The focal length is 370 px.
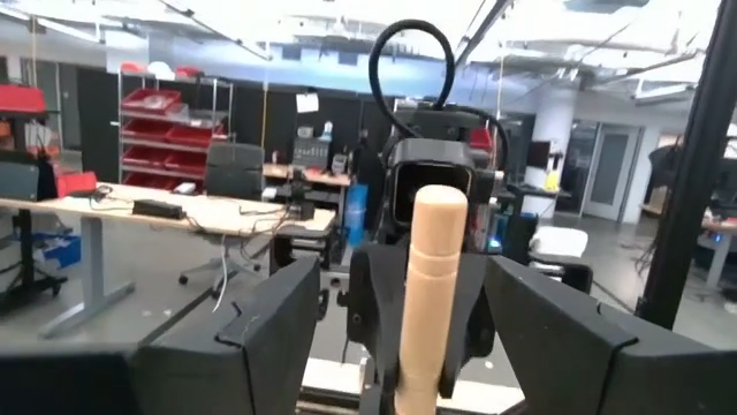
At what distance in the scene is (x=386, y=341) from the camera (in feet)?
0.500

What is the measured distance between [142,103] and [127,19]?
4.243ft

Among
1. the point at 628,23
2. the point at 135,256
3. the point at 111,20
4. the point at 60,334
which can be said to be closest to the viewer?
the point at 60,334

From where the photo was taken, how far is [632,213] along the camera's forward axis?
5144mm

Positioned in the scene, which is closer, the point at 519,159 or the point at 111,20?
the point at 519,159

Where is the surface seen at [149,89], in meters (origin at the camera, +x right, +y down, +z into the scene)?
(-2.775, -1.514, 4.613)

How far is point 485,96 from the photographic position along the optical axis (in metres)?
5.114

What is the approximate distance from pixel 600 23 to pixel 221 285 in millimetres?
4882

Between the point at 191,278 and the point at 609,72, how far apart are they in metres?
5.724

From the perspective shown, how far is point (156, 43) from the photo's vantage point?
16.518 ft

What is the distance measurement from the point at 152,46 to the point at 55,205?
4.002 meters

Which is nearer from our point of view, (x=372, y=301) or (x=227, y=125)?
(x=372, y=301)

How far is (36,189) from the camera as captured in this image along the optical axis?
199.9cm

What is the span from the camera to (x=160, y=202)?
6.819 ft

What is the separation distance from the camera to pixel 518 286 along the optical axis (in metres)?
0.085

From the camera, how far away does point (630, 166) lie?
5147 millimetres

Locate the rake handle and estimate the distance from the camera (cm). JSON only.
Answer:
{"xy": [427, 288], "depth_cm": 12.3}

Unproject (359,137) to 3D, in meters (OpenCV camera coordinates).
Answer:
(-0.149, -0.932, 4.769)
